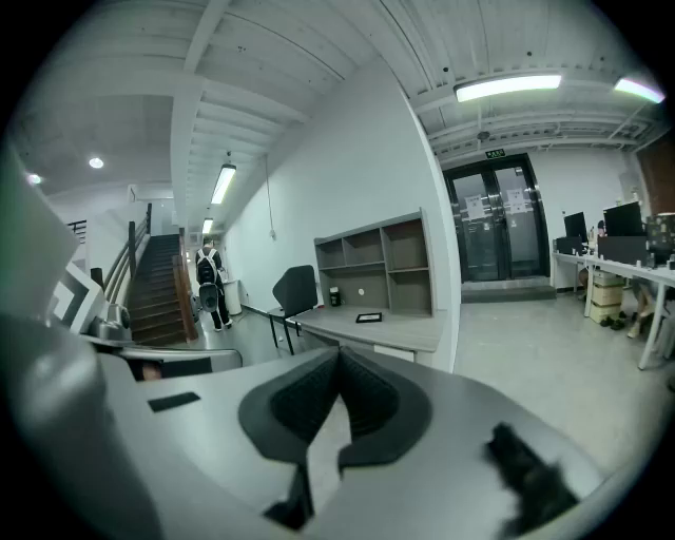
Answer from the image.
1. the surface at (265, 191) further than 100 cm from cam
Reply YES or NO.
YES
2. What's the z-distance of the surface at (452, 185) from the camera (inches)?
It's about 105.5 in away.
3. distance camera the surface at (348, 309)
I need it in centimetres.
Its depth is about 120.3 cm.
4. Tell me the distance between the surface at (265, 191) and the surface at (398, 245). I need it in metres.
I'd say 2.138 m.
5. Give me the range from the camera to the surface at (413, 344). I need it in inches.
It's roughly 23.1 in from the lens.
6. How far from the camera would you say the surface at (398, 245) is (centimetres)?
About 99.8 cm.
